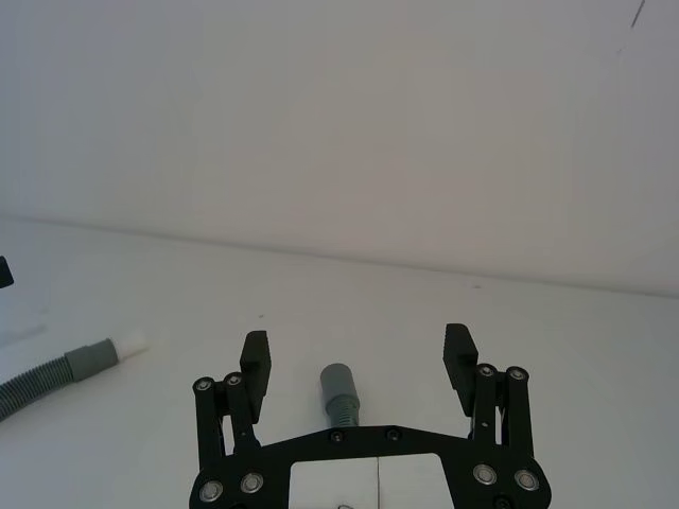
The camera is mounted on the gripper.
Question: Which one is deeper in the image, point (268, 427) or point (214, 117)?
Answer: point (214, 117)

Question: Which one is deeper in the image, point (609, 80) or point (52, 487)?
Answer: point (609, 80)

Question: Can you tell how far point (441, 301) is from the camera in cm? Leave out the unit.
Answer: 53.5

